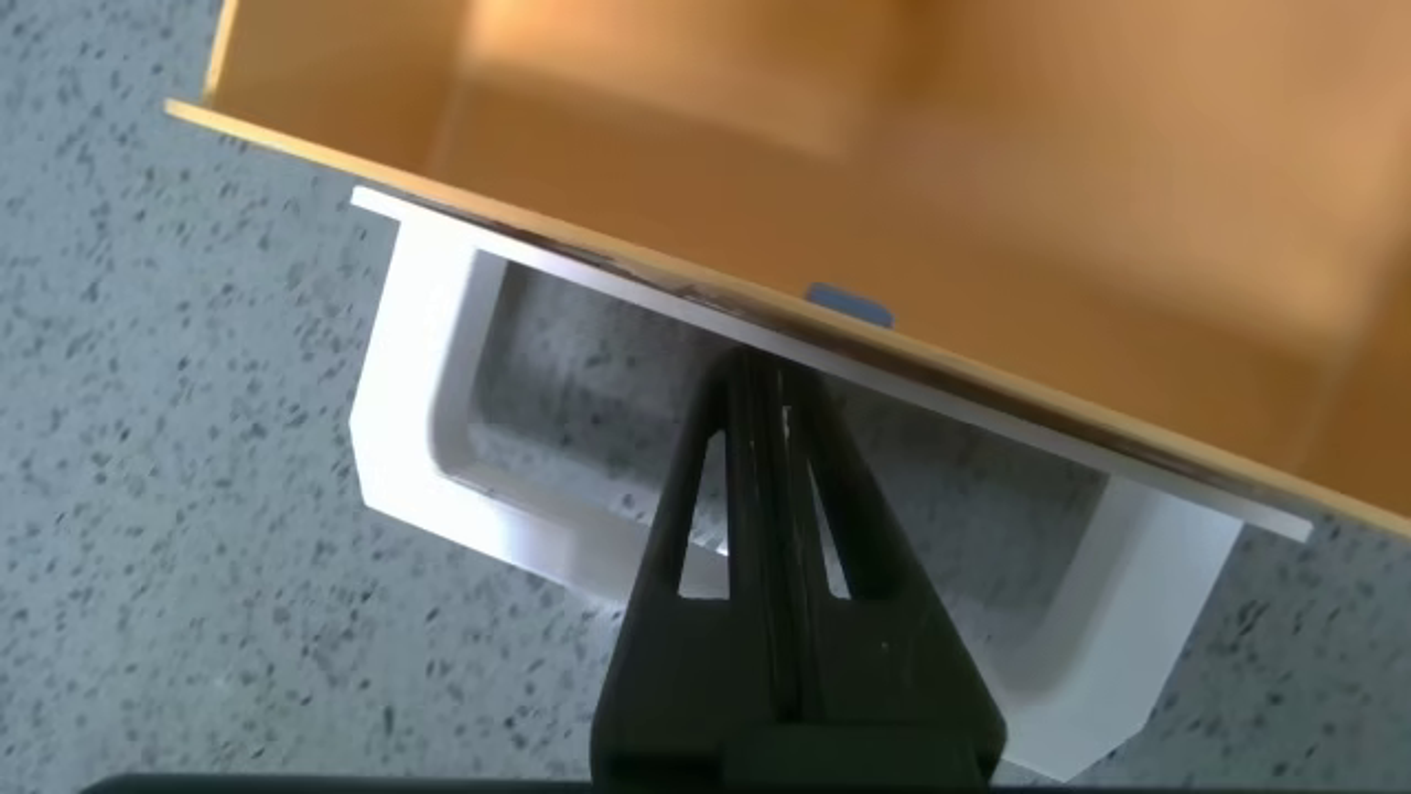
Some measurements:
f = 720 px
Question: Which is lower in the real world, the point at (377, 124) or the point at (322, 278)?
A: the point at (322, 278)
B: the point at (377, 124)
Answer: A

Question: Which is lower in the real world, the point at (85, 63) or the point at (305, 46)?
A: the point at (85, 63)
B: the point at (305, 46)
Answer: A

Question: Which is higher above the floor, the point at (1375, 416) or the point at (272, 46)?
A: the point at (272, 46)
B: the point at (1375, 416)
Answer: A

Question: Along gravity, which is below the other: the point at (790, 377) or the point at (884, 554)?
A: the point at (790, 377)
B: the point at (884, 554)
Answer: A

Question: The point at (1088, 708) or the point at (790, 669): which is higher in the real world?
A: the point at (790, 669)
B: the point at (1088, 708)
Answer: A

